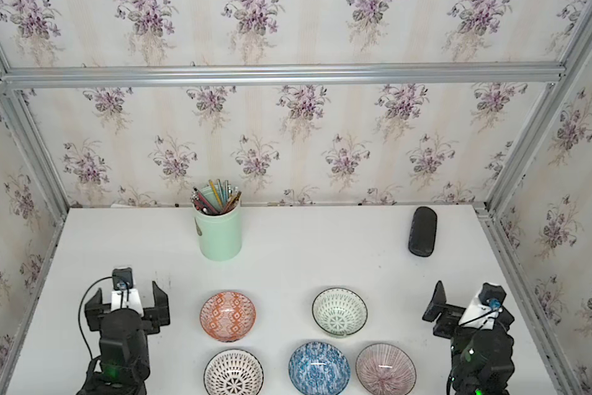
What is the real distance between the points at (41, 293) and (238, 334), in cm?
49.6
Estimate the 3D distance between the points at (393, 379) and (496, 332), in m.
0.27
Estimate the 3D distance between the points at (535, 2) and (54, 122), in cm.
106.5
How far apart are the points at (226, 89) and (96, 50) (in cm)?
28.4
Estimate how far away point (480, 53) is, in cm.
96.5
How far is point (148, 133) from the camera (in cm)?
111.2
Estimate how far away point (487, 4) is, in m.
0.89
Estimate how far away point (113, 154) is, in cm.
115.2
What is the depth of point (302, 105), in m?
1.07
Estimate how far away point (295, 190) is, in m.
1.24
